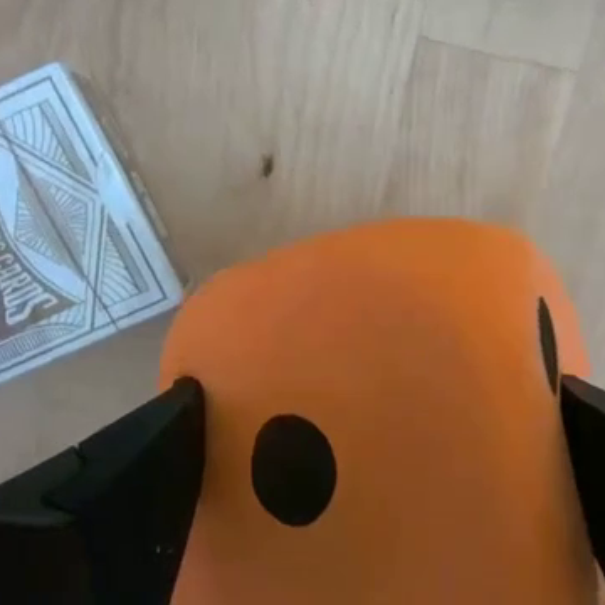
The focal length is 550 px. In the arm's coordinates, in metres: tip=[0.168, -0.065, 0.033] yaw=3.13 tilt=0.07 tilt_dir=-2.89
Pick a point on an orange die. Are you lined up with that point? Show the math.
Orange die: pixel (372, 404)
Where the gripper would land: (376, 398)
Offset right in the picture ≈ -0.004 m
Offset up in the picture ≈ 0.010 m
Picture right, in the arm's axes = (cos(yaw), sin(yaw)) = (cos(3.13), sin(3.13)) = (-1.000, 0.012)
Picture up, in the arm's axes = (-sin(yaw), cos(yaw)) = (-0.012, -1.000)
Move = offset right * picture right + offset up * picture up = -0.004 * (-1.000, 0.012) + 0.010 * (-0.012, -1.000) = (0.004, -0.010) m
Goal = tip + move = (0.168, -0.065) + (0.004, -0.010) = (0.172, -0.075) m
Length of the move = sqrt(0.004^2 + (-0.010)^2) = 0.011 m
Lined up (within 0.02 m)? 0.011 < 0.02, so yes
